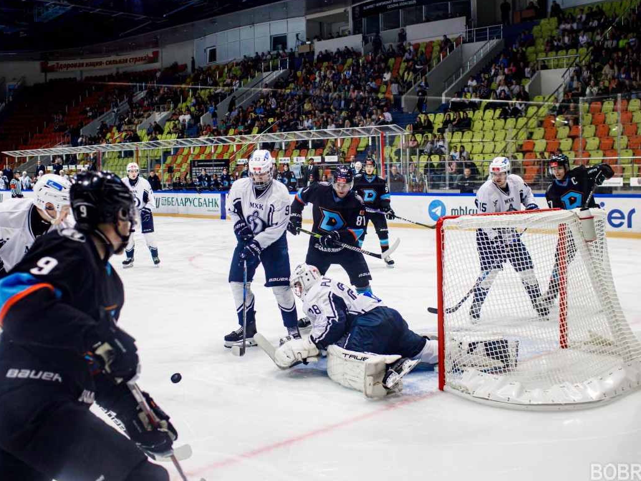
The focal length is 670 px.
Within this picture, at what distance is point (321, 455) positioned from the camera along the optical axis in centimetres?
282

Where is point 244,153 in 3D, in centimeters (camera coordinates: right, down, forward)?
(-184, -211, 1636)

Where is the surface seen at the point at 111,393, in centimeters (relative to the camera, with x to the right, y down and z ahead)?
(-57, 41, 182)

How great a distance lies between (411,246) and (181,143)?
29.4 ft

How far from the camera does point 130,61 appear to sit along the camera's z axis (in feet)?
99.0

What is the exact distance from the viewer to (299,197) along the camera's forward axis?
575cm

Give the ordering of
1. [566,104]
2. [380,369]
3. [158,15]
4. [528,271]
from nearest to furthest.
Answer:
1. [380,369]
2. [528,271]
3. [566,104]
4. [158,15]

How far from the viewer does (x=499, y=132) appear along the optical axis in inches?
499

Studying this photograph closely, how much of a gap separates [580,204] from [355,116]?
1058 centimetres

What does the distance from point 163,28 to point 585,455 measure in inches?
1052

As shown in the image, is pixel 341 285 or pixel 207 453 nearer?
pixel 207 453

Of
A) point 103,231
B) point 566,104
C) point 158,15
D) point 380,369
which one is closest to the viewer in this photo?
point 103,231

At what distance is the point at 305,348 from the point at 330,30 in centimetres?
2218

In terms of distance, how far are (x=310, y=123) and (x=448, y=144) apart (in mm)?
5791

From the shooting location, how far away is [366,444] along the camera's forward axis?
2.93 meters

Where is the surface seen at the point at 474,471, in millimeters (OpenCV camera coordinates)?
(600, 901, 2643)

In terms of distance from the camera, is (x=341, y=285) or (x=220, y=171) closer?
(x=341, y=285)

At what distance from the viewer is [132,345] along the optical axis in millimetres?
1640

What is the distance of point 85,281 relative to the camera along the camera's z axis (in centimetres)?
162

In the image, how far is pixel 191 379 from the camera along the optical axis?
12.9 ft

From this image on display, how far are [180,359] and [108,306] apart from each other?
2.69 metres

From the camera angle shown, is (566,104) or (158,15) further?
(158,15)

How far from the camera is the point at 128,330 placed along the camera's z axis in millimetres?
5218
